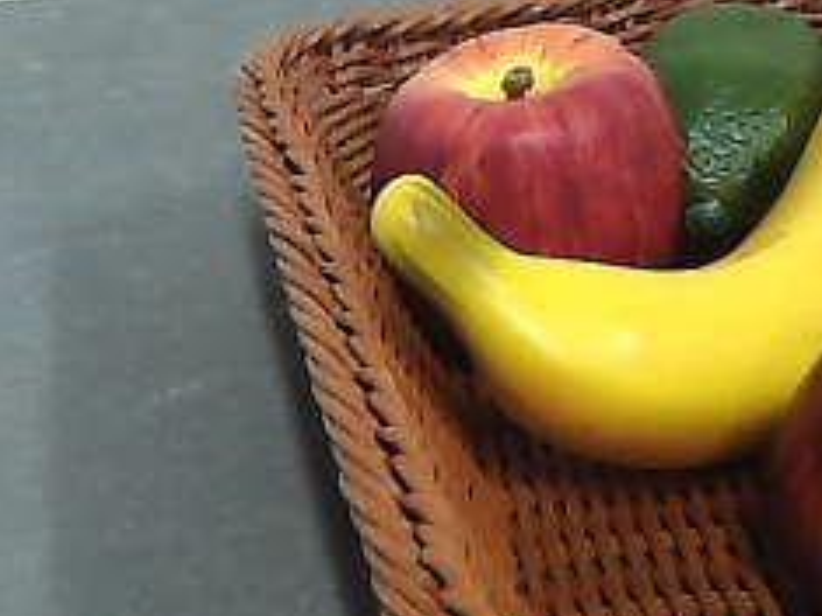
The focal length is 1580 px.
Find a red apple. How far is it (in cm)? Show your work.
Location: (547, 131)
Edge pixels: (381, 118), (680, 154)
Span in the image = sqrt((680 - 381)**2 + (154 - 118)**2) = 301 px
Actual span ~ 6.6 cm
Depth = focal length * actual span / span in the image = 1580 * 6.6 / 301 = 34.6 cm
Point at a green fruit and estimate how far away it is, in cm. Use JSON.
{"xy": [750, 68], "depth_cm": 38.3}
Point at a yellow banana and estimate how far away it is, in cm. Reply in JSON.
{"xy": [631, 365], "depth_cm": 30.0}
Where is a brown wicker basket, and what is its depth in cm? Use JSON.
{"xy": [585, 610], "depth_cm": 30.1}
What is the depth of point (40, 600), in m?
0.340
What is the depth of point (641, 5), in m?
0.429
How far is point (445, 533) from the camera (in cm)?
24.3
